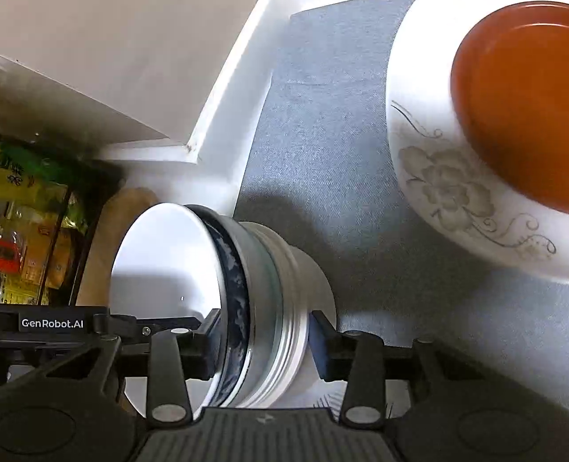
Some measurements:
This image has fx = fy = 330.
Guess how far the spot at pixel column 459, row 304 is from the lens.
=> Depth: 6.3 in.
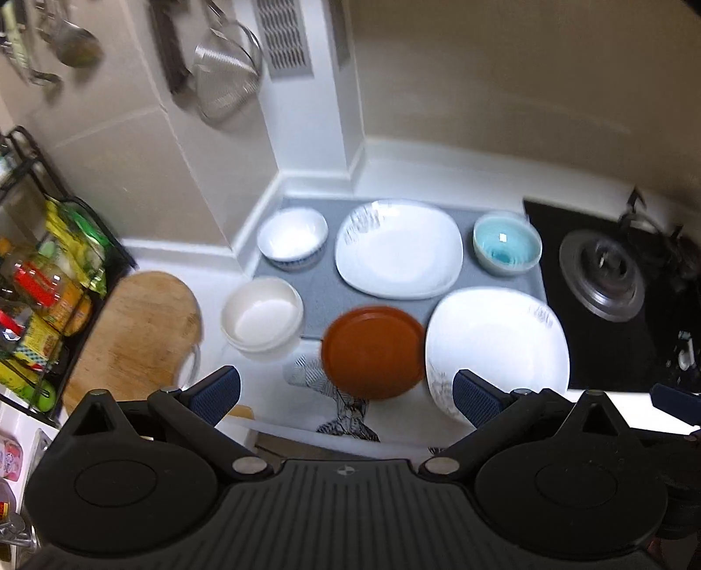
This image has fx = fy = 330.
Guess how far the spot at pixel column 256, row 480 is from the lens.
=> Depth: 2.3 in.
